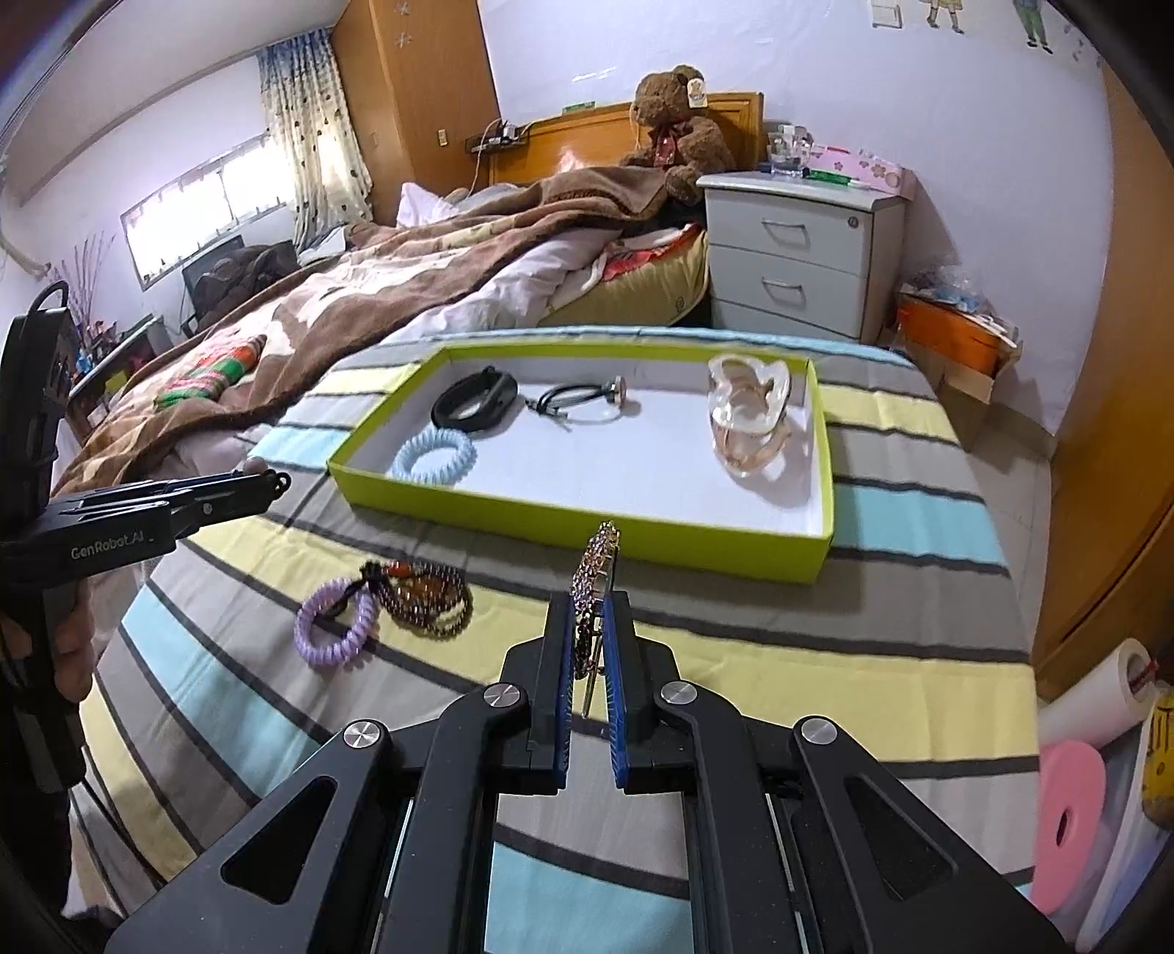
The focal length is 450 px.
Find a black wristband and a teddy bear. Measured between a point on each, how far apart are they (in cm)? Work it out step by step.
Black wristband: pixel (503, 389), depth ~ 29.9 cm
Teddy bear: pixel (687, 147), depth ~ 84.4 cm
Offset across the image ~ 83.4 cm
Depth offset = 84.4 - 29.9 = 54.5 cm
Total distance = sqrt(offset across the image**2 + depth offset**2) = sqrt(83.4**2 + 54.5**2) = 99.6 cm
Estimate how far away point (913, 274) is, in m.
0.862
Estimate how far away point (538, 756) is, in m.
0.064
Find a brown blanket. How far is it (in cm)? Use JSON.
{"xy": [320, 316], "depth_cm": 75.1}
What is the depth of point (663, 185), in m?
0.935
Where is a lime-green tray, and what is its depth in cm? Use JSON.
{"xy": [760, 555], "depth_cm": 17.3}
